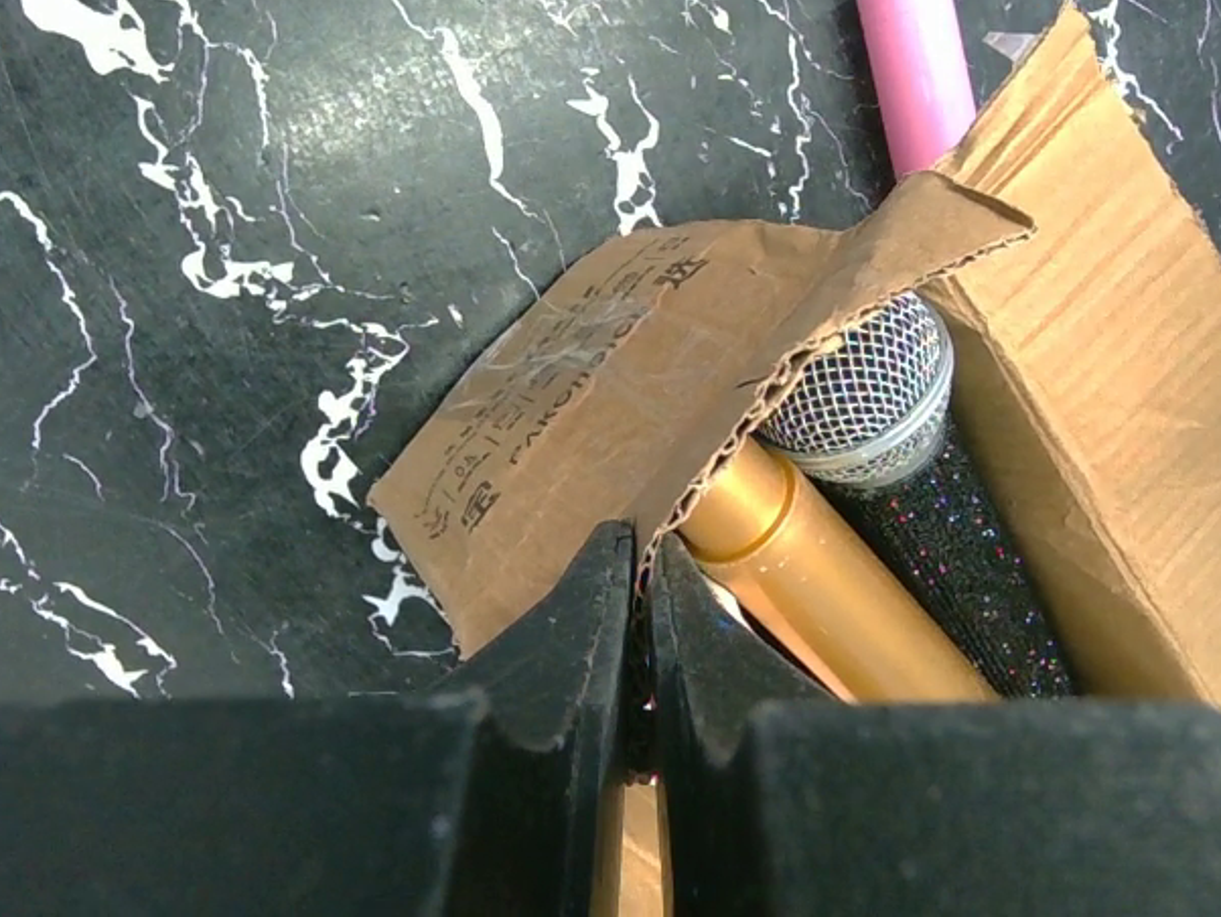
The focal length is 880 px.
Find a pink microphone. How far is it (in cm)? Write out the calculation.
Position in the image: (909, 19)
Edge pixels: (871, 62), (960, 43)
Span in the image = sqrt((960 - 871)^2 + (62 - 43)^2) = 91 px
Real span ≈ 3.2 cm
Distance = focal length * real span / span in the image = 880 * 3.2 / 91 = 30.9 cm
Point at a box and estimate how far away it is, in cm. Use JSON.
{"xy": [1118, 410], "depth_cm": 22.7}
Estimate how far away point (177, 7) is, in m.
0.250
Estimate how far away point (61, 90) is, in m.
0.244
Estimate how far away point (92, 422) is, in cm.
26.4
